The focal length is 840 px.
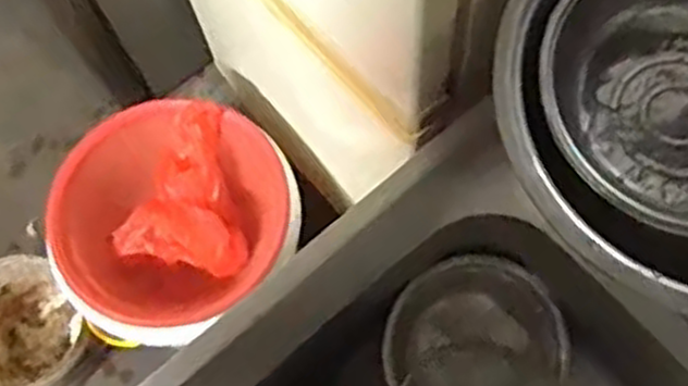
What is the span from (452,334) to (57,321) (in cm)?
91.4

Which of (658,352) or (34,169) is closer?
(658,352)

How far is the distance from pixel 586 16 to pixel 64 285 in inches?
33.48

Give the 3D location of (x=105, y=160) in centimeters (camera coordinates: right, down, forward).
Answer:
(-32.3, -4.6, 117.2)

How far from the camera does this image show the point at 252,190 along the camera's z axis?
1.224 m

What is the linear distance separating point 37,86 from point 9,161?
0.148 m

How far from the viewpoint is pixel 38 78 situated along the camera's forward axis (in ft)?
5.298

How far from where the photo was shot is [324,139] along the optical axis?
1.311 m

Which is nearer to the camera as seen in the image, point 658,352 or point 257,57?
point 658,352

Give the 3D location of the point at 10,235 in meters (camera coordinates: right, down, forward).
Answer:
(-0.585, 0.073, 1.540)

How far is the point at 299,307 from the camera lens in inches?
25.83

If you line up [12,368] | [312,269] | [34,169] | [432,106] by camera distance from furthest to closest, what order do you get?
1. [34,169]
2. [12,368]
3. [432,106]
4. [312,269]

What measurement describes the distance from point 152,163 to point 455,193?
0.624 m

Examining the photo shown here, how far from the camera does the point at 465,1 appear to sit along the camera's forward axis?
0.630m

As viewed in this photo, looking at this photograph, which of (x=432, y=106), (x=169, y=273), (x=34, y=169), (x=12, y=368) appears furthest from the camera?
(x=34, y=169)

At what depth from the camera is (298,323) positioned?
25.97 inches

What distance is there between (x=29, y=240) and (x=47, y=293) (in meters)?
0.115

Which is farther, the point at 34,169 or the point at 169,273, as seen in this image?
the point at 34,169

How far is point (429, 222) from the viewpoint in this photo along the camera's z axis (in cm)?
67.5

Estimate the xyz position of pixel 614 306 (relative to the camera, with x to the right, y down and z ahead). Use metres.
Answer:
(0.267, 0.111, 0.814)

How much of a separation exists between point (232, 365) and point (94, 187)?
60.9 cm

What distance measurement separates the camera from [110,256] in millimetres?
1201

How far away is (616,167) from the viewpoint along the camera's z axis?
668mm
